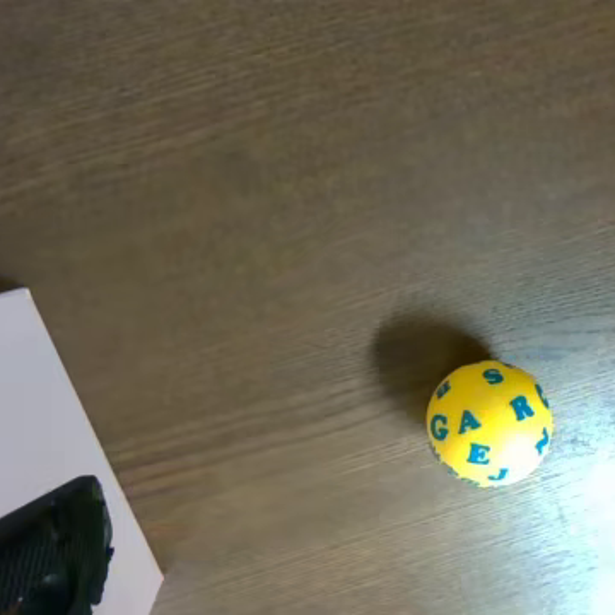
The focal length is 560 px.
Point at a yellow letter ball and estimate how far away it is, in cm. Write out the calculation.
Location: (491, 424)
Endpoints: (461, 366), (518, 481)
Apparent size = √((518 - 461)² + (481 - 366)²) = 128 px
Real size ≈ 6.2 cm
Distance = focal length · real size / apparent size = 560 · 6.2 / 128 = 27.1 cm
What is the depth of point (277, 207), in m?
0.299
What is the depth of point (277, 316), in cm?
30.8
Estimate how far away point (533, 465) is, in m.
0.273
